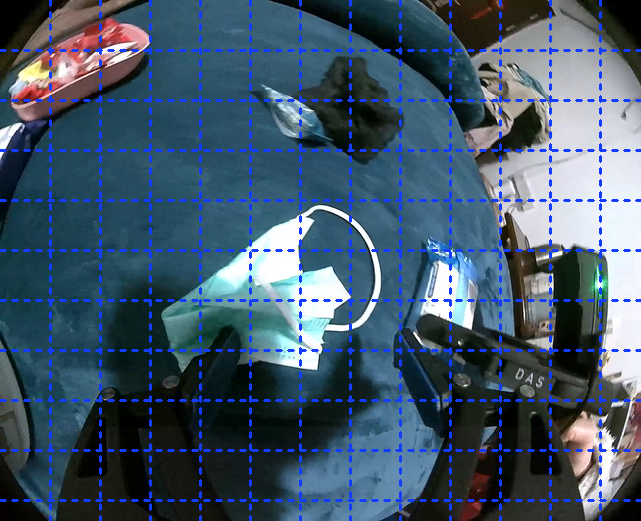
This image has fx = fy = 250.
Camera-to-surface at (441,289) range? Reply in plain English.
Maybe 0.174 m.
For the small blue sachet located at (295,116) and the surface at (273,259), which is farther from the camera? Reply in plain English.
The small blue sachet located at (295,116), by depth.
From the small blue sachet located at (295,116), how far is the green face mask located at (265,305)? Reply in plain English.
Roughly 0.141 m.
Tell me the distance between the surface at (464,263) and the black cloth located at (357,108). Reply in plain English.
Around 0.157 m, point to point.
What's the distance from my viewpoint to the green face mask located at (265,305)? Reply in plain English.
The camera is 0.103 m from the green face mask located at (265,305).
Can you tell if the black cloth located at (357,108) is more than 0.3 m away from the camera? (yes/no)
no
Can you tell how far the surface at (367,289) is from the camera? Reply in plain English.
Close to 0.172 m.
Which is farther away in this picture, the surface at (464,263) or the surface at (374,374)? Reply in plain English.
The surface at (464,263), by depth.
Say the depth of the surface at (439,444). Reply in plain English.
Roughly 0.179 m.
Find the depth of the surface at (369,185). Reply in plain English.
Depth: 0.207 m.
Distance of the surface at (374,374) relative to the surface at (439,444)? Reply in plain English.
About 0.136 m.
